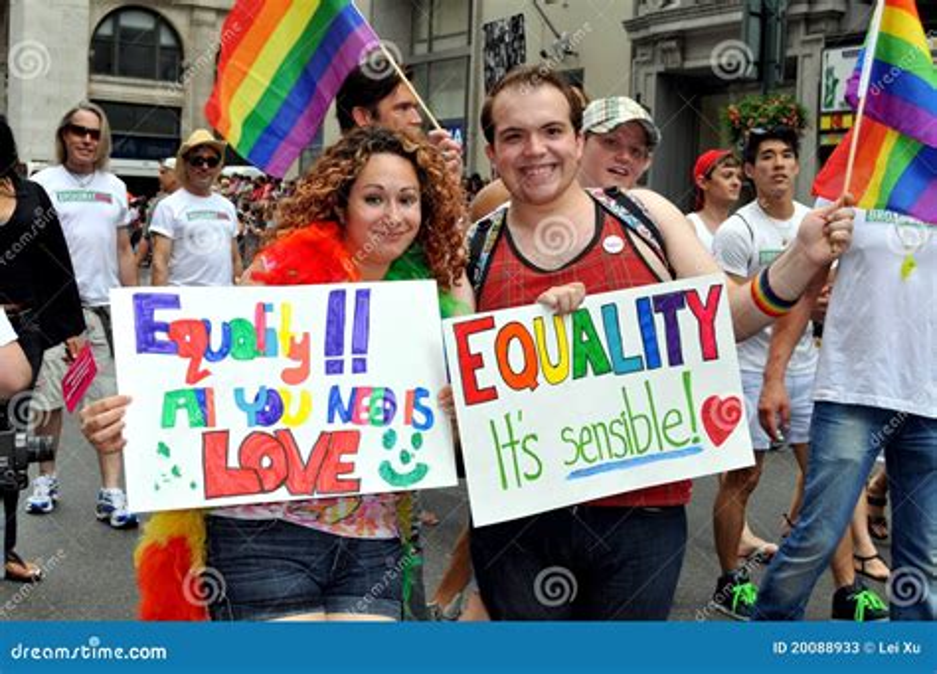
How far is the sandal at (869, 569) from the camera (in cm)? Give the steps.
Opposite edges: (854, 567), (888, 567)
True size across the line of sight ≈ 14.4 cm
Size in the image = 888 − 854 = 34 px
Focal length ≈ 1260 px
Depth = focal length × true size / size in the image = 1260 × 14.4 / 34 = 533.6 cm
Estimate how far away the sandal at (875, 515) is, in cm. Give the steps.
Opposite edges: (876, 496), (877, 540)
True size across the line of sight ≈ 22.3 cm
Size in the image = √((877 − 876)² + (540 − 496)²) = 44 px
Depth = focal length × true size / size in the image = 1260 × 22.3 / 44 = 638.6 cm
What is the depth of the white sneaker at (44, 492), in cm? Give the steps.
Opposite edges: (42, 475), (42, 514)
True size across the line of sight ≈ 19.4 cm
Size in the image = 514 − 475 = 39 px
Depth = focal length × true size / size in the image = 1260 × 19.4 / 39 = 626.8 cm
